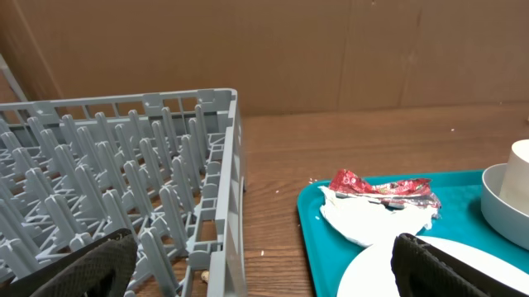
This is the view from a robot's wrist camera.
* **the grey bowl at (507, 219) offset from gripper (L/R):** right by 0.249 m
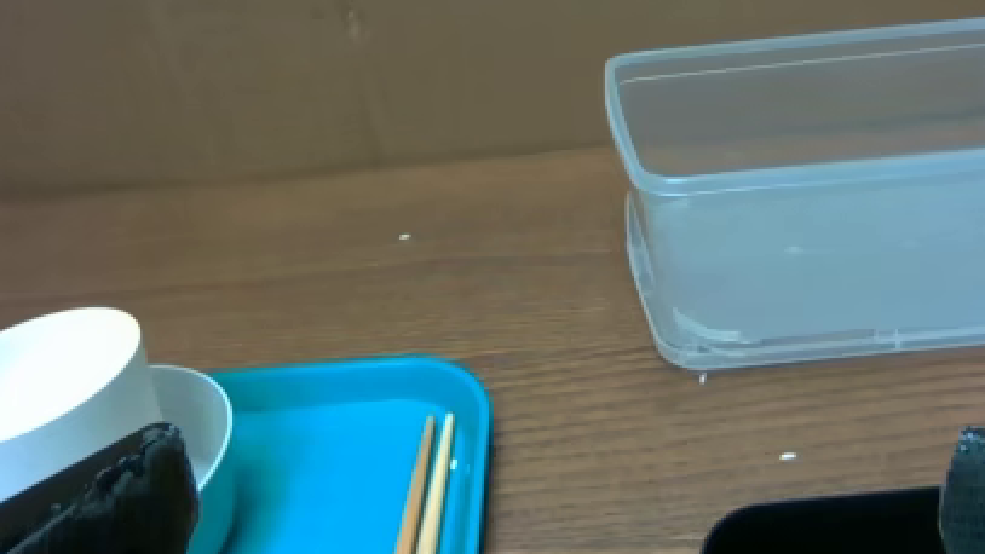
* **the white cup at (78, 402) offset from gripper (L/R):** left by 0.162 m
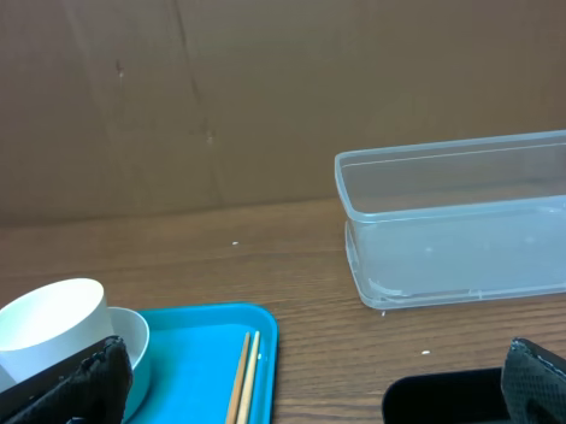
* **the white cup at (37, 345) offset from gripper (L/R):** left by 0.176 m
